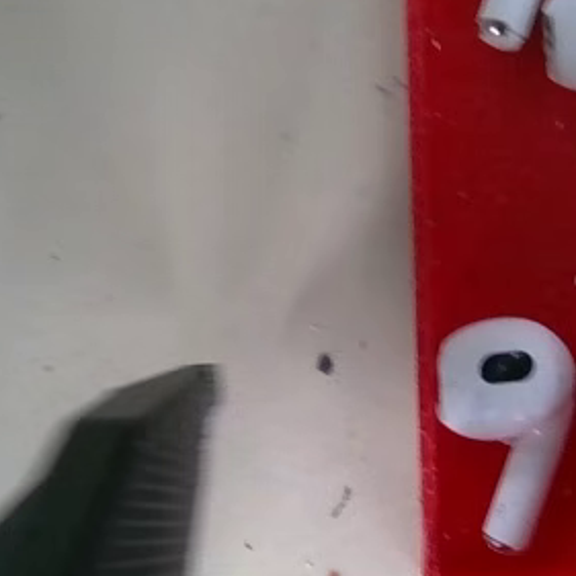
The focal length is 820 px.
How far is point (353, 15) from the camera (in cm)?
11.4
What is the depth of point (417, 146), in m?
0.114
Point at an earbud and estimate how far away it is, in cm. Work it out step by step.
Location: (505, 367)
Edges: (501, 550), (509, 318)
Span in pixels = √((509 − 501)² + (550 − 318)²) = 232 px
Real span ≈ 3.2 cm
Distance from the camera = focal length × real span ÷ span in pixels = 820 × 3.2 ÷ 232 = 11.3 cm
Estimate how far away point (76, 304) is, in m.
0.117
